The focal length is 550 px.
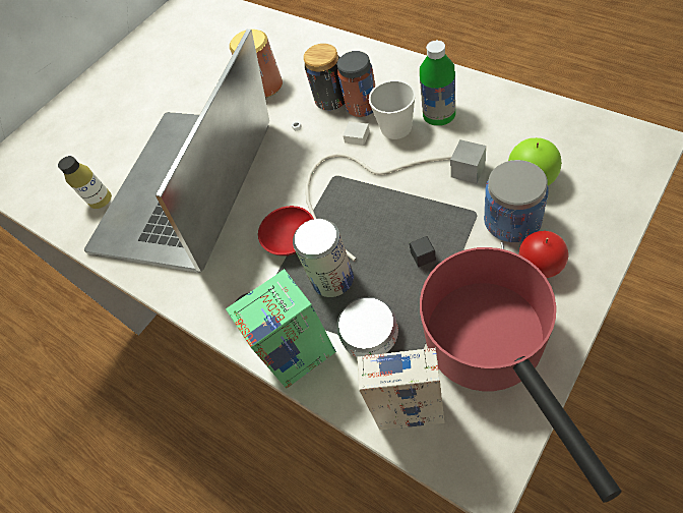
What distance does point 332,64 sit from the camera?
0.972m

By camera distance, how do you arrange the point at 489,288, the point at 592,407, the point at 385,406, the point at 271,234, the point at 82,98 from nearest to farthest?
the point at 385,406 < the point at 489,288 < the point at 271,234 < the point at 82,98 < the point at 592,407

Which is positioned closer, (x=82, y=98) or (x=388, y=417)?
(x=388, y=417)

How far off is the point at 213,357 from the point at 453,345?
107.4 cm

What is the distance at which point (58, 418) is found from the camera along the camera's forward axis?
5.447 ft

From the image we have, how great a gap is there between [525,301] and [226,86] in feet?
1.792

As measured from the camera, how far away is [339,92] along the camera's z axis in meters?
1.021

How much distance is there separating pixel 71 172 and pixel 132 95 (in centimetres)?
30.4

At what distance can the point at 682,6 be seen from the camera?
2083 mm

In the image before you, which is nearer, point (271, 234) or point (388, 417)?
point (388, 417)

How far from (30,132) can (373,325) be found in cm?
88.0

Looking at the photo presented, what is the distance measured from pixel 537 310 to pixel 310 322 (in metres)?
0.318

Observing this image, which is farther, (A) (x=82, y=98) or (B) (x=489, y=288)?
(A) (x=82, y=98)

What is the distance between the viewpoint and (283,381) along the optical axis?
2.468 ft

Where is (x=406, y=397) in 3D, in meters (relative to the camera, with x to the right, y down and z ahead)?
(0.072, 0.158, 0.608)

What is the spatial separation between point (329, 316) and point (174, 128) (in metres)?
0.530

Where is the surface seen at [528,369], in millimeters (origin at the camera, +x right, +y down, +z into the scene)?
(218, 132, 625)

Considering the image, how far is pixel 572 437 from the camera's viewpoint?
56.2 cm

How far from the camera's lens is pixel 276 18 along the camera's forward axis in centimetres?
124.1

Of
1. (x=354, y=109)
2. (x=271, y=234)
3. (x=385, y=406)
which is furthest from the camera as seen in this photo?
(x=354, y=109)

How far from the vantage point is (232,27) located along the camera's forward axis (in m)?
1.253

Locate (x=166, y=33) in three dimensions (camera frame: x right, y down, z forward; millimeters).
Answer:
(-402, -513, 1287)

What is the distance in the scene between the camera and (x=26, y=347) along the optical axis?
1815 millimetres
